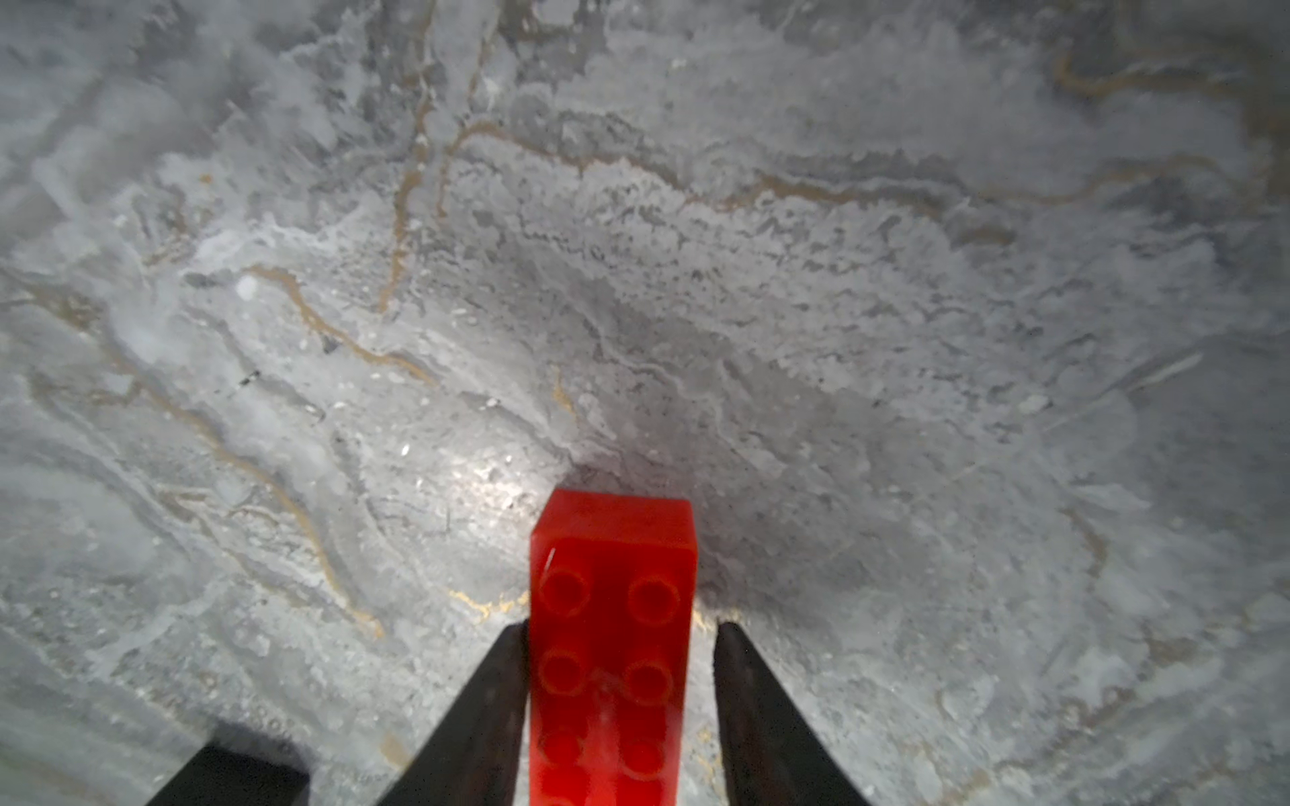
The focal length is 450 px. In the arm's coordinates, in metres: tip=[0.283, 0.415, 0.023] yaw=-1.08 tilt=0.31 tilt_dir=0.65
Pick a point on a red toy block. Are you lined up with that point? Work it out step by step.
Red toy block: pixel (611, 547)
Going straight down, the gripper lands at: (628, 652)
Error right in the picture ≈ -0.003 m
Error up in the picture ≈ 0.026 m
Picture right, in the arm's axes = (cos(yaw), sin(yaw)) = (cos(-1.08), sin(-1.08)) = (0.471, -0.882)
Picture up, in the arm's axes = (-sin(yaw), cos(yaw)) = (0.882, 0.471)
Move = error right × picture right + error up × picture up = -0.003 × (0.471, -0.882) + 0.026 × (0.882, 0.471) = (0.022, 0.015) m
New position = tip + move = (0.283, 0.415) + (0.022, 0.015) = (0.305, 0.430) m
Distance to move = √(0.022² + 0.015²) = 0.027 m
Lined up (within 0.02 m)? 0.027 ≥ 0.02, so no
